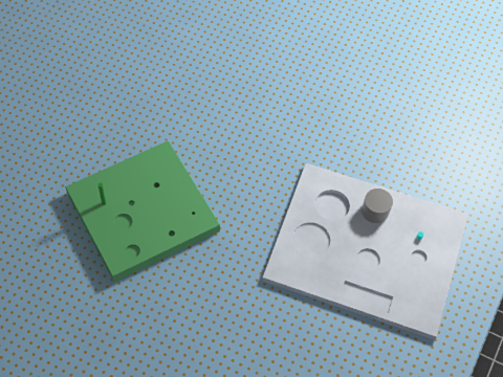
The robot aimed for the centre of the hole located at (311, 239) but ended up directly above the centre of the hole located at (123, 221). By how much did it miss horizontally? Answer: 23 cm
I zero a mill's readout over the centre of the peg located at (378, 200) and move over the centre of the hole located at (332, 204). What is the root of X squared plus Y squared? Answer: 5 cm
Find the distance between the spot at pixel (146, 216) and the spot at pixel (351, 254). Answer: 25 cm
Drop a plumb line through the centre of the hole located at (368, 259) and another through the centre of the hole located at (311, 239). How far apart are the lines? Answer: 7 cm
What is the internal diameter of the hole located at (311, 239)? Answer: 5 cm
